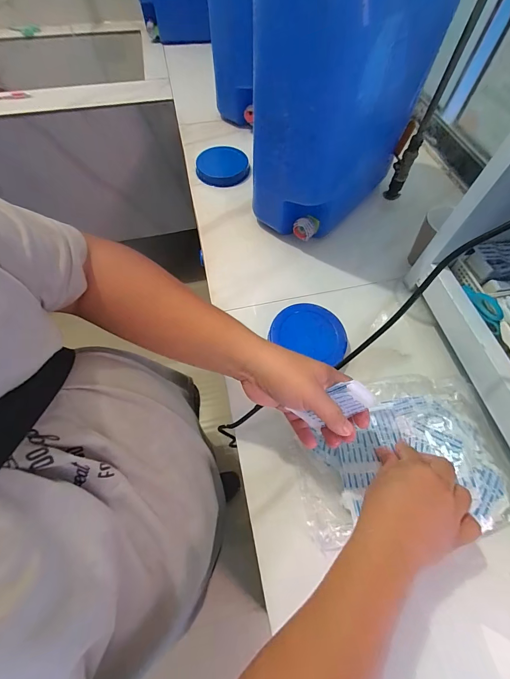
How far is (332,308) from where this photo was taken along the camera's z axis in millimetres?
546

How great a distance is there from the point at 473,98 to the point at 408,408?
0.660 meters

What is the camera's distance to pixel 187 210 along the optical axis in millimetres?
1164

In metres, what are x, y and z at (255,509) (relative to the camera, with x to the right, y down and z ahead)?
(0.001, 0.206, 0.421)

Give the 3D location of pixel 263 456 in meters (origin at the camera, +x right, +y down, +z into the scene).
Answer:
(0.012, 0.152, 0.444)

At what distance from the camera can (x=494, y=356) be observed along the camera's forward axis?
413mm

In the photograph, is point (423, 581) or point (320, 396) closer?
point (320, 396)

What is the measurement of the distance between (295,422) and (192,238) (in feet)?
3.559

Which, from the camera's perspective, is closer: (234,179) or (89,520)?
(89,520)

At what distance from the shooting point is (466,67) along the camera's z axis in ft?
1.944

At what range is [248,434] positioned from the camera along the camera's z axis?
45.7 centimetres

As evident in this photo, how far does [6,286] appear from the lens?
0.222 meters

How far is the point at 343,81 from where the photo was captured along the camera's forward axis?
0.328 m

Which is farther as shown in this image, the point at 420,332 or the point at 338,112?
the point at 420,332

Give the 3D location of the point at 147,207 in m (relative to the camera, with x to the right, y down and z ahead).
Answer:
(-0.404, -0.508, 1.135)

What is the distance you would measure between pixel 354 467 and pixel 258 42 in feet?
1.877

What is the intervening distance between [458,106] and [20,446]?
95.2 centimetres

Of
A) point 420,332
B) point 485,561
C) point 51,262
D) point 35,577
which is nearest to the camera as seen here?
point 35,577

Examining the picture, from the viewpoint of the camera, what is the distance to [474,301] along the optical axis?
436 mm

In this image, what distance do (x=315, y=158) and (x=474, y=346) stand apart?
0.335 meters

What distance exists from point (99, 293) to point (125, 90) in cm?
86.1

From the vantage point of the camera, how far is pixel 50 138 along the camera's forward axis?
2.775 feet

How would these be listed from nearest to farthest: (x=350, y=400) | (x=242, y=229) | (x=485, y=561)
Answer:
(x=350, y=400)
(x=485, y=561)
(x=242, y=229)
